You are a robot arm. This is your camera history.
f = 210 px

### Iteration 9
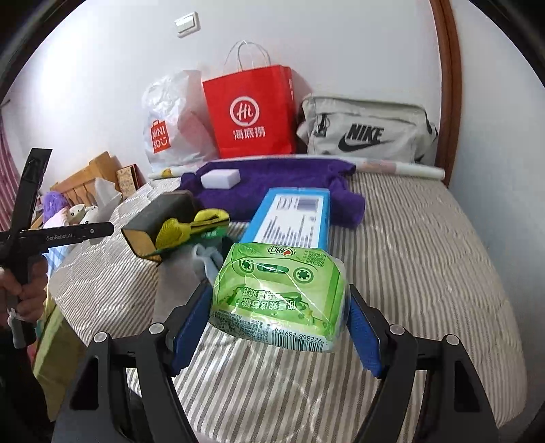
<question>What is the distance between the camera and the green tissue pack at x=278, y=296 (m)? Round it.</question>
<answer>0.10m</answer>
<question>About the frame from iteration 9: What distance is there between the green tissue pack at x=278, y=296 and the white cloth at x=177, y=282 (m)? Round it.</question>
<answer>0.21m</answer>

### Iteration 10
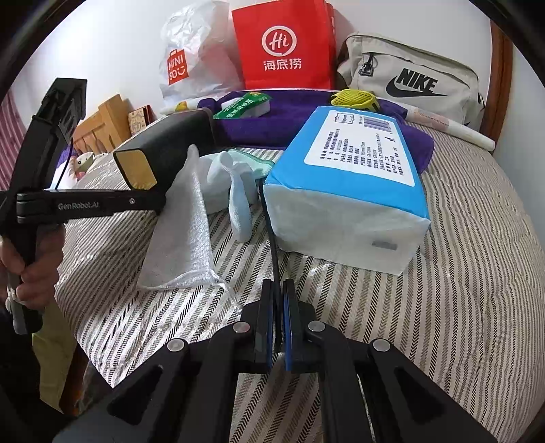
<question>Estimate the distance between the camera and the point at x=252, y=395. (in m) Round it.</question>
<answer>0.09m</answer>

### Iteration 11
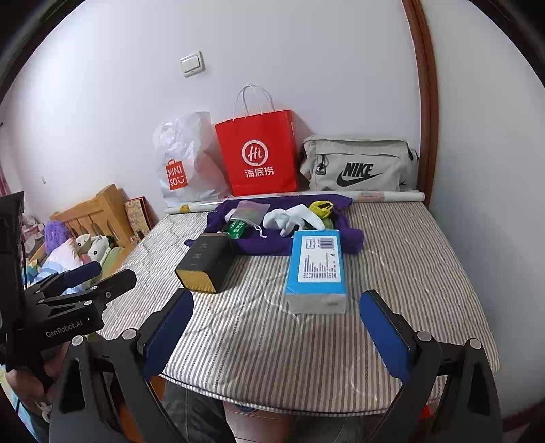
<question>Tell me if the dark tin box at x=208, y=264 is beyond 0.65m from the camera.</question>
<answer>no</answer>
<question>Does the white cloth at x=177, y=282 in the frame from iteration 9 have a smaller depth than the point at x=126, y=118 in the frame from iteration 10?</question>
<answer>yes</answer>

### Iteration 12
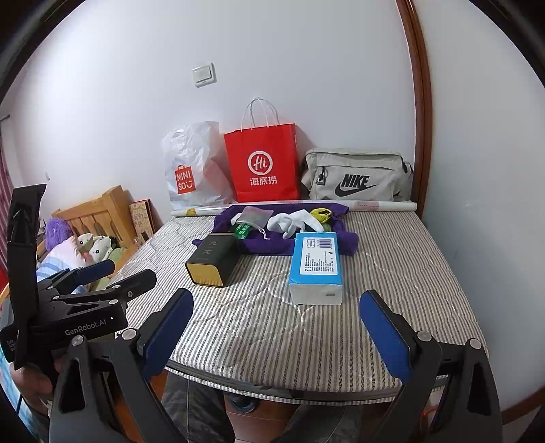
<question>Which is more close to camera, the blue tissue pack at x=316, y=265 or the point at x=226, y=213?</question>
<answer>the blue tissue pack at x=316, y=265</answer>
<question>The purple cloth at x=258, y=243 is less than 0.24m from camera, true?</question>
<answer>no</answer>
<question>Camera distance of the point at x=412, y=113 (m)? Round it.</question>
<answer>0.58m</answer>
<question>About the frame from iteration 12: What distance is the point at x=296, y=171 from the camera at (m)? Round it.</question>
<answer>0.69m</answer>
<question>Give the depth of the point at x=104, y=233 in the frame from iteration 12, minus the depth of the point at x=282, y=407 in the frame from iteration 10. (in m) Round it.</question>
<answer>1.02m</answer>
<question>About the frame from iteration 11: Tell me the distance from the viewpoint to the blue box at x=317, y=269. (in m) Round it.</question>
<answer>0.32m</answer>
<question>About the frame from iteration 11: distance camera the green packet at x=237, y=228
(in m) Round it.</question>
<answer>0.51m</answer>
